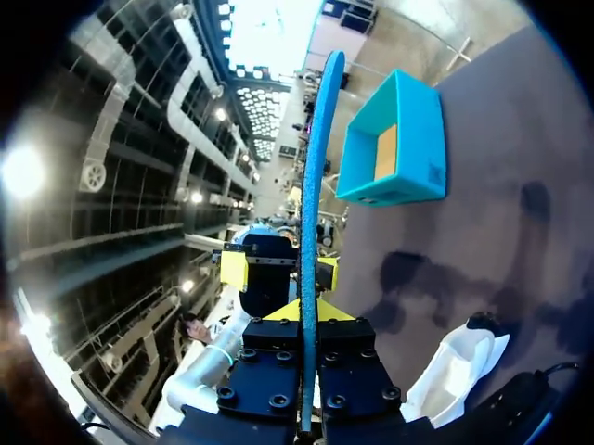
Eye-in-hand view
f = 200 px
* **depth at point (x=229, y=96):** 5.98m
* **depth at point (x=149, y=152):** 3.52m
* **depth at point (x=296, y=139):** 6.95m
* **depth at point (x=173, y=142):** 4.35m
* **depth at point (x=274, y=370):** 0.06m
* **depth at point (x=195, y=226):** 6.37m
